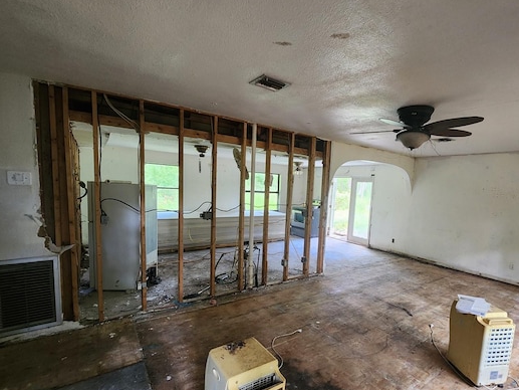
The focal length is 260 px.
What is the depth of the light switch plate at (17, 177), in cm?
249.2
